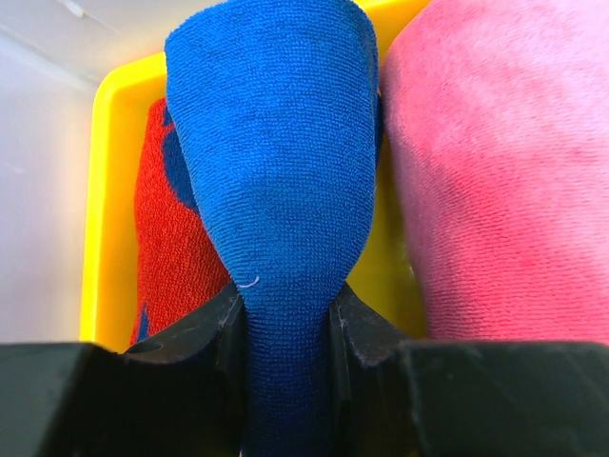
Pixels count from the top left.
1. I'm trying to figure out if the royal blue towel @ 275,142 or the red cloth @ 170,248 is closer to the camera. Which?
the royal blue towel
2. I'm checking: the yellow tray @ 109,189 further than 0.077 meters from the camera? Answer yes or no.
yes
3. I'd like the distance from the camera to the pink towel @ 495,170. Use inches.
roughly 4.1 inches
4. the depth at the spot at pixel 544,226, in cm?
roughly 9.7 centimeters
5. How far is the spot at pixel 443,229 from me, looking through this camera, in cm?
roughly 11.5 centimeters
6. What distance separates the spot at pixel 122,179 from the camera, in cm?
roughly 18.5 centimeters
